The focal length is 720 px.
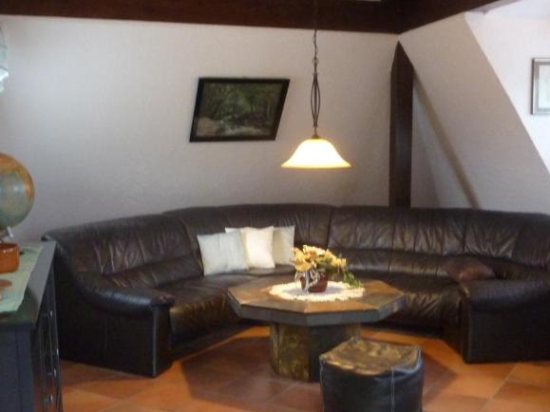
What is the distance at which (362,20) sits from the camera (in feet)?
20.0

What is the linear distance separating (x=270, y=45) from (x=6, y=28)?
2006 mm

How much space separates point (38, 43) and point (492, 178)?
12.7ft

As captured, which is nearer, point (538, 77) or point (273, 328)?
point (273, 328)

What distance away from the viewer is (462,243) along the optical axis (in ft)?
19.6

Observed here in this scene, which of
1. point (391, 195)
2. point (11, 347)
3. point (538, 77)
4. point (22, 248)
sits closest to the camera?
point (11, 347)

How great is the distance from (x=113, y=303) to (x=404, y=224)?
275 centimetres

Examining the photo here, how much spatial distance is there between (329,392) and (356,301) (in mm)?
774

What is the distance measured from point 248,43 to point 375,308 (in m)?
2.58

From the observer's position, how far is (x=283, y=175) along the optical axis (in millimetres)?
6681

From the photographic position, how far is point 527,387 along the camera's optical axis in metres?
4.36

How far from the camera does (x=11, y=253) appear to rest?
2.94 meters

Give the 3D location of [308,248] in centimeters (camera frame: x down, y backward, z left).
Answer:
(27, -451, -21)

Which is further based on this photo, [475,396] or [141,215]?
[141,215]

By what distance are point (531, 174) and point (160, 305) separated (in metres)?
3.22

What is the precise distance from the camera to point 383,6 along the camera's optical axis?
6.14 metres

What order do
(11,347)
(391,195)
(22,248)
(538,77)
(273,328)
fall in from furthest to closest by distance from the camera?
(391,195)
(538,77)
(273,328)
(22,248)
(11,347)

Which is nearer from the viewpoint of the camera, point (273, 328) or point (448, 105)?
point (273, 328)

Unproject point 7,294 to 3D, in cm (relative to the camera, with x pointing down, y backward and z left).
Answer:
(31, -247, 93)

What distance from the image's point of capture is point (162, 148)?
6011 millimetres

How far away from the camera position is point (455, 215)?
612cm

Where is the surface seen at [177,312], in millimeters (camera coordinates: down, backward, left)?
(720, -4794, 659)

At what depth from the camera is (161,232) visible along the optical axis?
5.65 m
